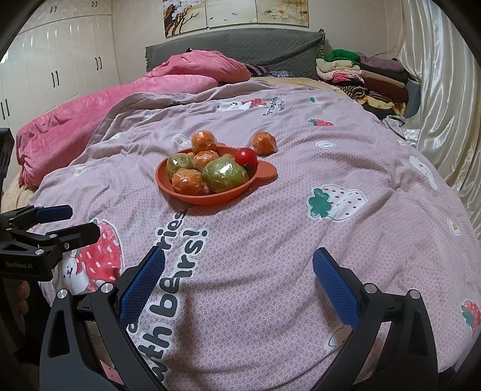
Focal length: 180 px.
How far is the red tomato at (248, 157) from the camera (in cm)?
23.2
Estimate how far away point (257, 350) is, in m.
0.095
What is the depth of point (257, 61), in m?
1.575
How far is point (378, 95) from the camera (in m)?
1.070
